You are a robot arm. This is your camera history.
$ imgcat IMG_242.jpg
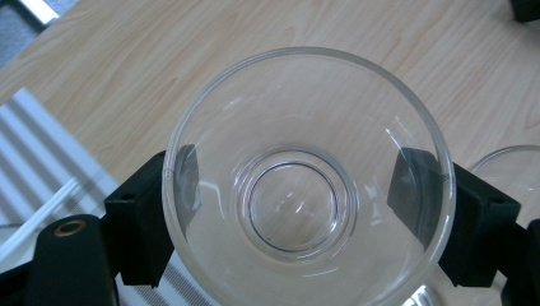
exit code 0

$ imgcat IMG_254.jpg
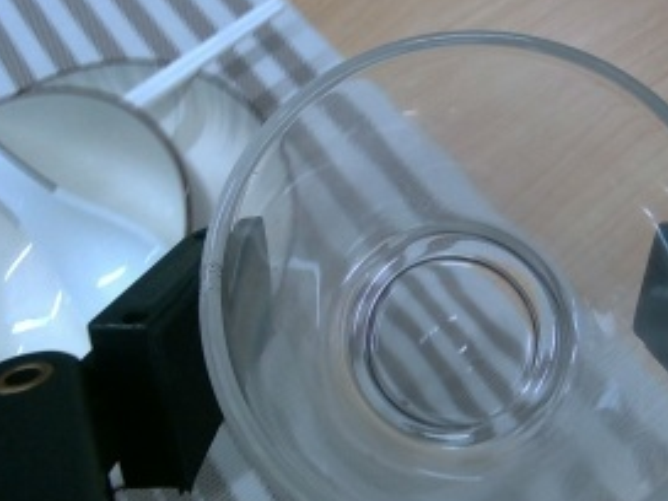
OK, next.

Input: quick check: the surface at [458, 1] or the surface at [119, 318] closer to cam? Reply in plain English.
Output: Looking at the surface at [458, 1] and the surface at [119, 318], the camera sits closer to the surface at [119, 318].
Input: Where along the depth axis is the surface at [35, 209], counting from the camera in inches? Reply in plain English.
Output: The surface at [35, 209] appears at a camera distance of 8.0 inches.
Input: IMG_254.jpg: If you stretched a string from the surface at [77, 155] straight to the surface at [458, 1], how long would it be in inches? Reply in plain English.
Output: Straight-line distance, the surface at [77, 155] to the surface at [458, 1]: 7.3 inches.
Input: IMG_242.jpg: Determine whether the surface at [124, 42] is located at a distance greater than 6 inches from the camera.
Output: Yes
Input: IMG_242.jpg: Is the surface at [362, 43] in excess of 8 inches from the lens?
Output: Yes
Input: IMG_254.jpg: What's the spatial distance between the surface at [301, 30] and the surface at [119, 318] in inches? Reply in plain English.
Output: Measured point to point, the surface at [301, 30] and the surface at [119, 318] are 9.0 inches apart.
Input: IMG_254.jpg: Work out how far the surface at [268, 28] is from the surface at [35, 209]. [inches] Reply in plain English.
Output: Measured in 3D, the distance from the surface at [268, 28] to the surface at [35, 209] is 5.6 inches.
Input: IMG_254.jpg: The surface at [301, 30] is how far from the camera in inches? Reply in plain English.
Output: Seen from the camera, the surface at [301, 30] lies at a depth of 10.6 inches.
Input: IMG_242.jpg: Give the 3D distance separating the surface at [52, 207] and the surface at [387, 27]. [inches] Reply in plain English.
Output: The vector from the surface at [52, 207] to the surface at [387, 27] has a length of 13.4 inches.
